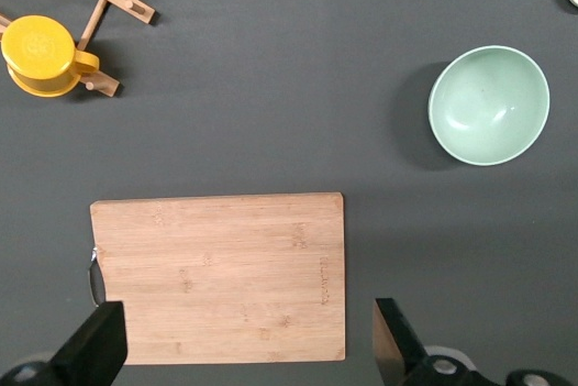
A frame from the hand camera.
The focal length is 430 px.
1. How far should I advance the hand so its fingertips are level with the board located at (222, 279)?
398 millimeters
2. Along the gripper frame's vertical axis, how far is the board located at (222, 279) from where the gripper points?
125 millimeters down
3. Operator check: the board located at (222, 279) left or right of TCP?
left
